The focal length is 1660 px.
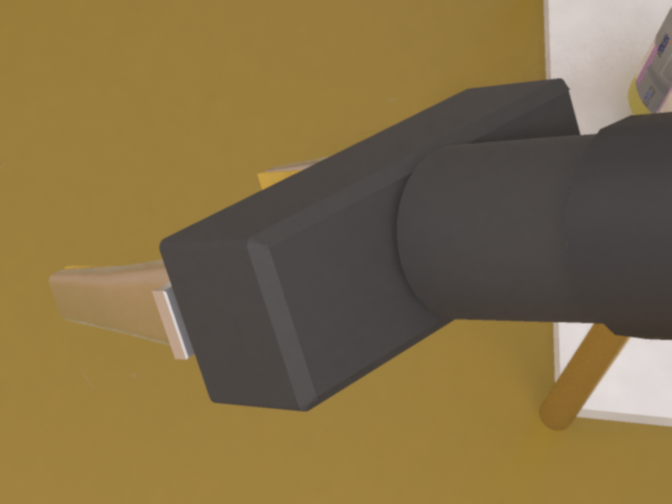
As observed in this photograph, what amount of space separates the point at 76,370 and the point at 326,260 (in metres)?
0.46

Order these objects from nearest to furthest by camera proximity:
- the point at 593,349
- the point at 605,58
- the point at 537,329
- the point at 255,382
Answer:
the point at 255,382 → the point at 593,349 → the point at 537,329 → the point at 605,58

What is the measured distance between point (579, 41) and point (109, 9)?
0.28 metres

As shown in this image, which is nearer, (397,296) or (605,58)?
(397,296)

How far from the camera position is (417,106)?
0.96 metres

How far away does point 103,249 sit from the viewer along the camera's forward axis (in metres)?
0.89

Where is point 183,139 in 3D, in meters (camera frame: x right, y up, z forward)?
(-0.085, 0.063, 0.927)

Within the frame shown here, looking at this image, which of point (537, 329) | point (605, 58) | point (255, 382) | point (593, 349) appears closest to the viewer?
point (255, 382)

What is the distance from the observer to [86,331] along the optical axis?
860 millimetres

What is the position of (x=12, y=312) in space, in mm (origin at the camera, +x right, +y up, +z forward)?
(-167, -31, 859)

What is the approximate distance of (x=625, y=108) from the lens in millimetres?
973

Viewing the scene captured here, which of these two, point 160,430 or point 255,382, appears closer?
point 255,382

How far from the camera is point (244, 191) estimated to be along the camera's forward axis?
0.92 meters

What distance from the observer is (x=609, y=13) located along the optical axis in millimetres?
1007

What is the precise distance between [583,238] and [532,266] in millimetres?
21

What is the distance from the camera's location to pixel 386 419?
86.2 cm

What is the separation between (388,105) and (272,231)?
0.56 m

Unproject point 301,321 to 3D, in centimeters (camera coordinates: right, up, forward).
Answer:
(-0.8, -1.7, 40.8)

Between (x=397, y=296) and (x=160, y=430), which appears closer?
(x=397, y=296)

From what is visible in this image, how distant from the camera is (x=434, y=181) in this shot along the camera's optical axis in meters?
0.42

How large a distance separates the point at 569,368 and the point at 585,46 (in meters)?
0.25

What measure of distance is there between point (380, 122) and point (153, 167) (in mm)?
135

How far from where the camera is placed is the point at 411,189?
1.397ft
